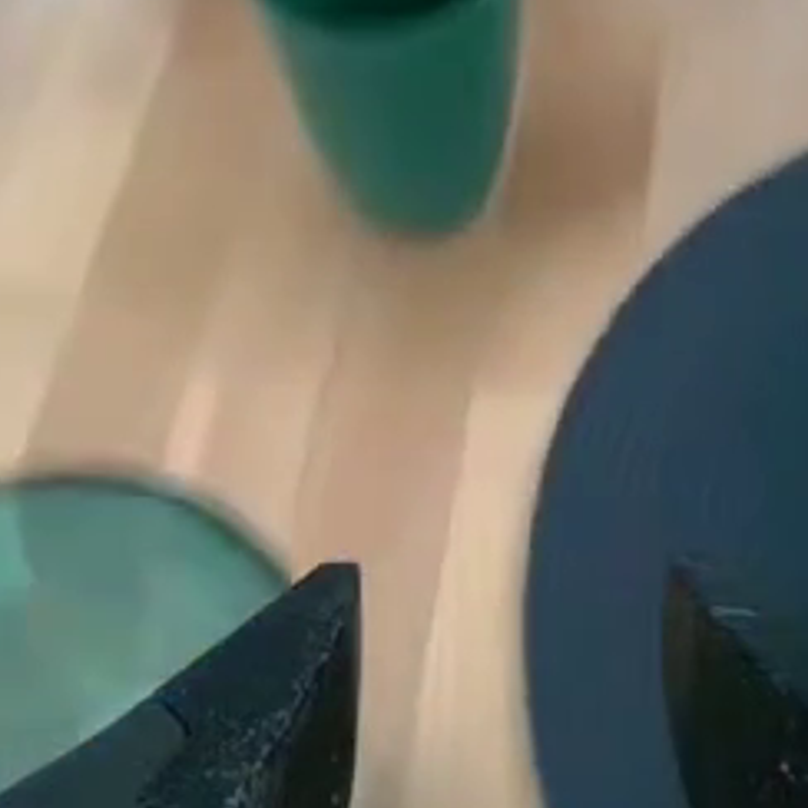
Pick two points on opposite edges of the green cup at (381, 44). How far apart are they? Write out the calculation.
Physical span ≈ 6.7 cm
Opposite edges: (276, 44), (518, 44)
Apparent span = 518 - 276 = 242 px
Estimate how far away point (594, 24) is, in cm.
40.3
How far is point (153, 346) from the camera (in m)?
0.360
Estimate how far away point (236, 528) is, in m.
0.327
